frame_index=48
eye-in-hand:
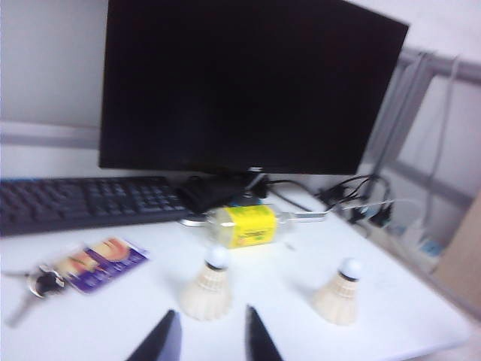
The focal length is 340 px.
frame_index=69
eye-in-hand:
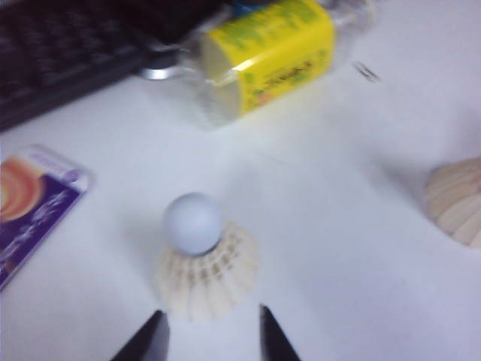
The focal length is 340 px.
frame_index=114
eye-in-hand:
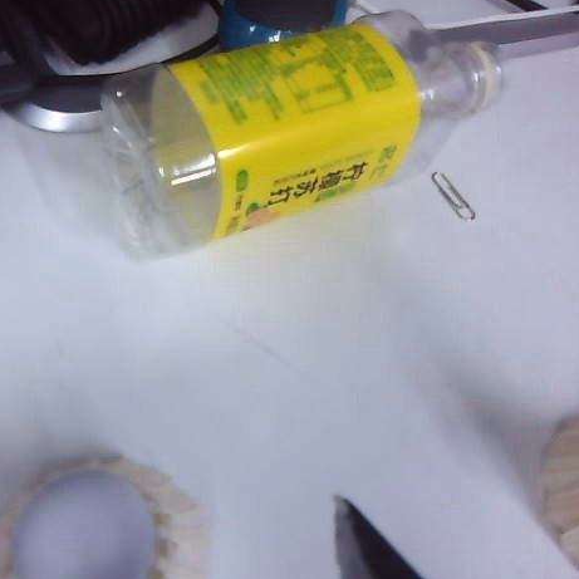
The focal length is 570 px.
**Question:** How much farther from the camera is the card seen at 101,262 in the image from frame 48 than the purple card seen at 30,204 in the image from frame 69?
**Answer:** 0.213m

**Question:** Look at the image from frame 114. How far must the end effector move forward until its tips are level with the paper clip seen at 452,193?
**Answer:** 0.188m

